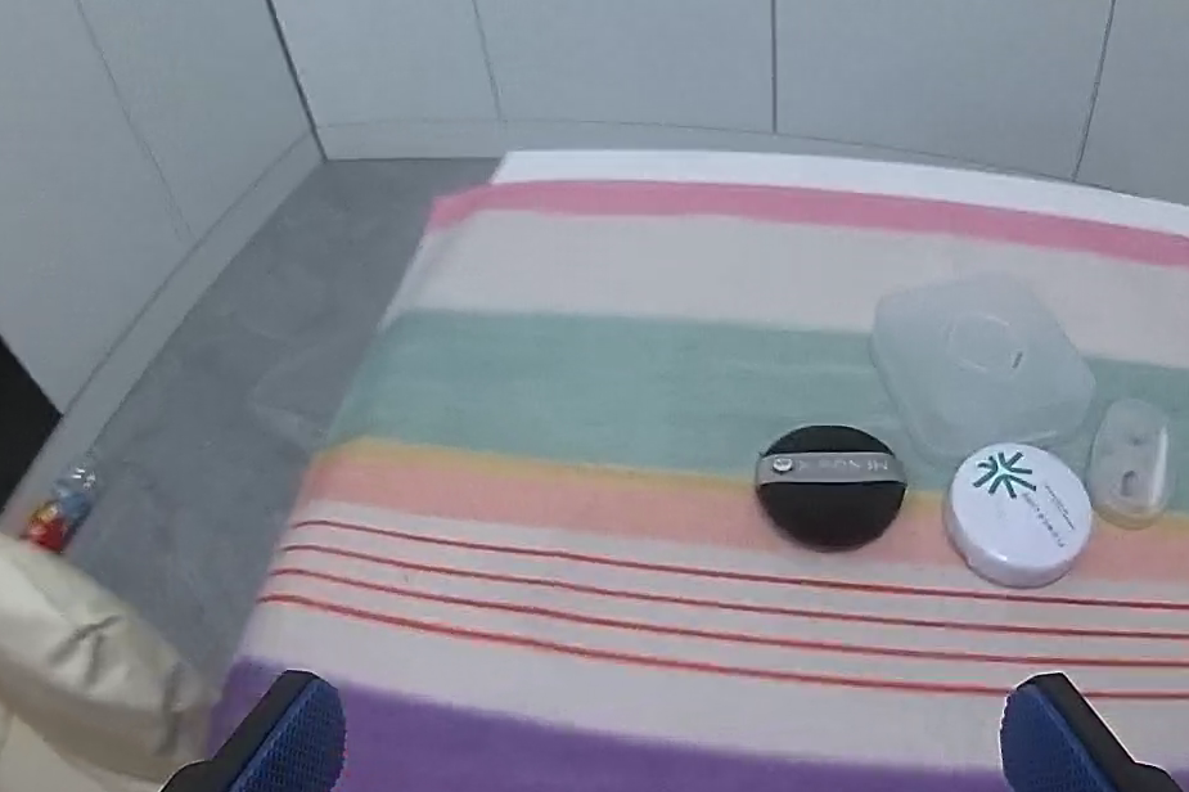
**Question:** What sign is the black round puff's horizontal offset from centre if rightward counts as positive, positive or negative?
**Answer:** Positive.

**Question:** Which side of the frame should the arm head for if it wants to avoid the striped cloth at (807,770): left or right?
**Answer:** Left.

